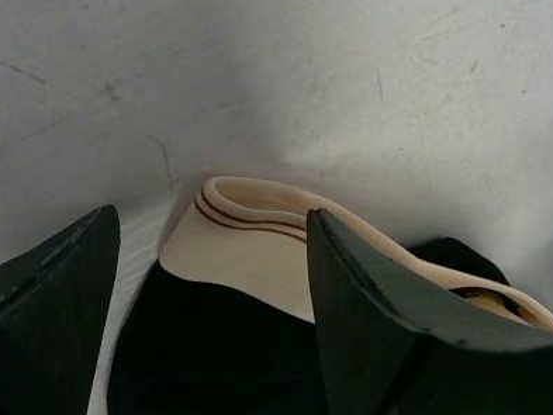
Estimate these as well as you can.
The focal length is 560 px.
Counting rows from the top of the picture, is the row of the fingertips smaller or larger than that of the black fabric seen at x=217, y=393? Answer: Smaller.
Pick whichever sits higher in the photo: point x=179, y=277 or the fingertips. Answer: The fingertips.
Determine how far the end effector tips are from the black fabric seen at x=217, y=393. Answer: 0.078 meters.
